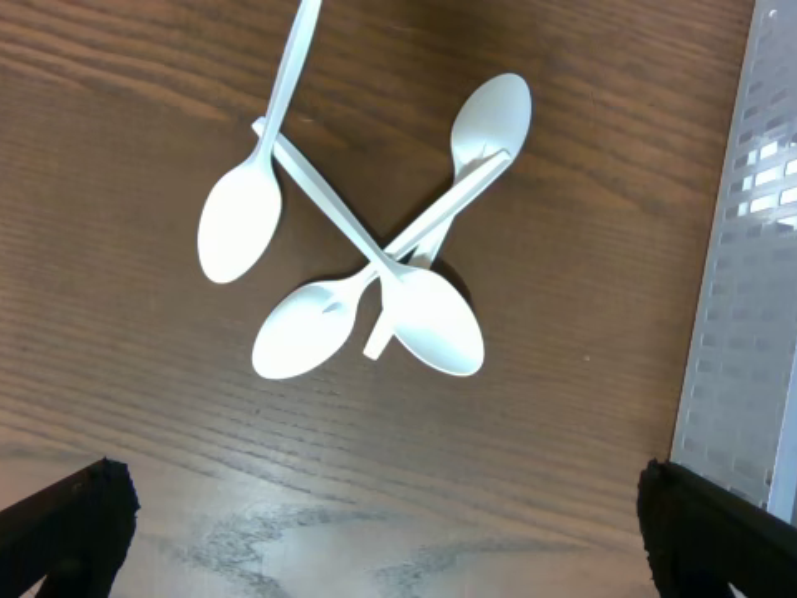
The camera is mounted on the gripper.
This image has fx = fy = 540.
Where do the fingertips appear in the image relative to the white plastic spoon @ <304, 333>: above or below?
Below.

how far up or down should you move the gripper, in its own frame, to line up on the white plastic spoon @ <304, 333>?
6.3 centimetres down.

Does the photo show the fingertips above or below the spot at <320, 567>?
Above.

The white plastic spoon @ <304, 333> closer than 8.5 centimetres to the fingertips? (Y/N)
N.

